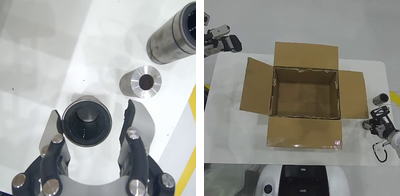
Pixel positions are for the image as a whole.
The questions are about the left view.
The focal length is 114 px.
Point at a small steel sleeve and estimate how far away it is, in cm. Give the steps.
Position in the image: (141, 82)
Edges: (134, 69), (147, 98)
Size in pixels = √((147 − 134)² + (98 − 69)²) = 32 px
Real size ≈ 3.6 cm
Distance = focal length × real size ÷ size in pixels = 114 × 3.6 ÷ 32 = 12.8 cm
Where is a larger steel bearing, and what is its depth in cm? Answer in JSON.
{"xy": [183, 35], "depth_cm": 10.2}
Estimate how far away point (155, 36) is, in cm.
14.4
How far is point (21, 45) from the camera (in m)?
0.16
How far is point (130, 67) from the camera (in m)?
0.17
